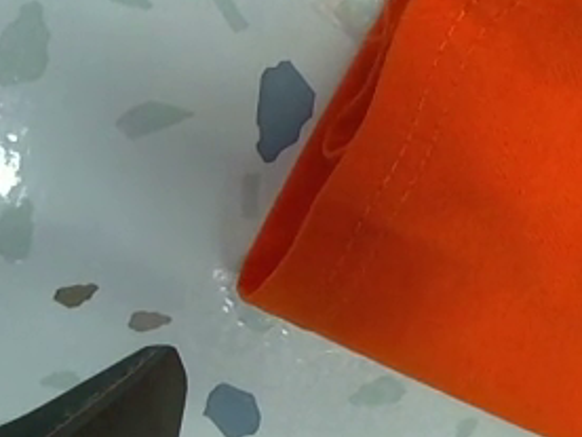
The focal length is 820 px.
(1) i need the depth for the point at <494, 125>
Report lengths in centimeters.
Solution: 18.7 cm
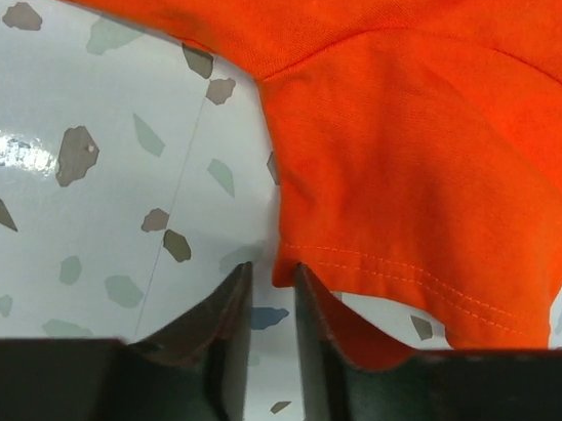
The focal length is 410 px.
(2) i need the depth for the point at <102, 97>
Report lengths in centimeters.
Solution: 12.9 cm
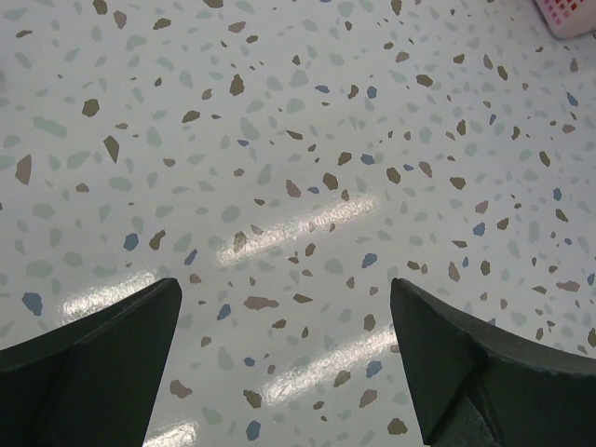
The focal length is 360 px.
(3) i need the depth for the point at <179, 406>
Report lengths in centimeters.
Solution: 30.2 cm
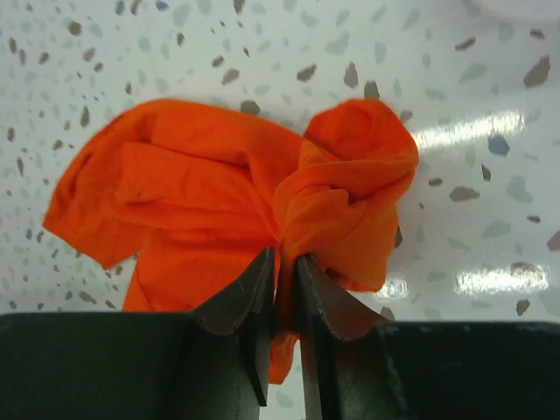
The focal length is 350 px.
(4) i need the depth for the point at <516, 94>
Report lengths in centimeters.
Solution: 24.7 cm
